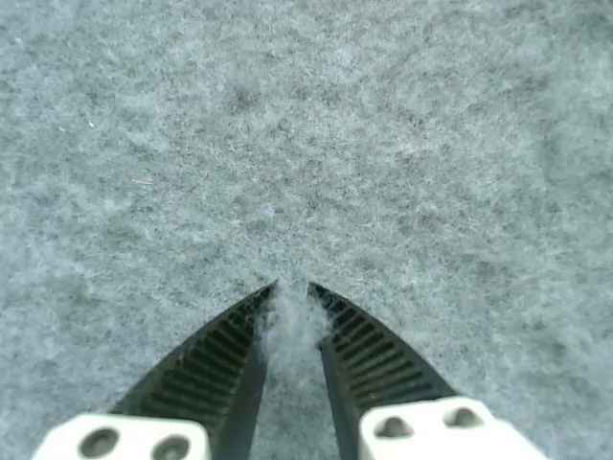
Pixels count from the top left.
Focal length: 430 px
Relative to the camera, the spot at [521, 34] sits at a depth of 14.6 centimetres.
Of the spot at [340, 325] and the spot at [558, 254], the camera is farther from the spot at [558, 254].
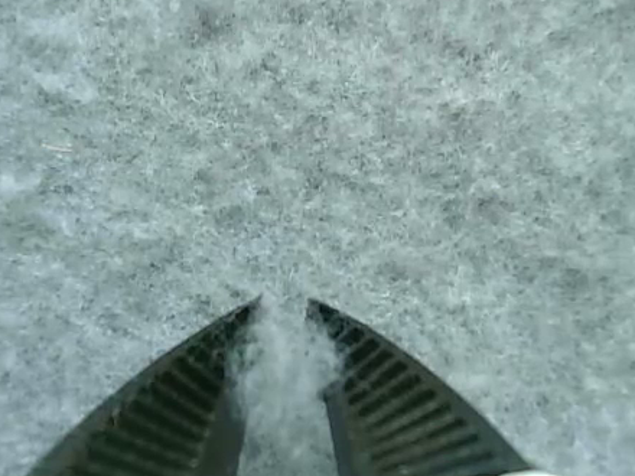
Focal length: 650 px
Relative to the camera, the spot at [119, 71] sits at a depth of 14.4 centimetres.
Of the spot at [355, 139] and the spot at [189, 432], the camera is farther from the spot at [355, 139].
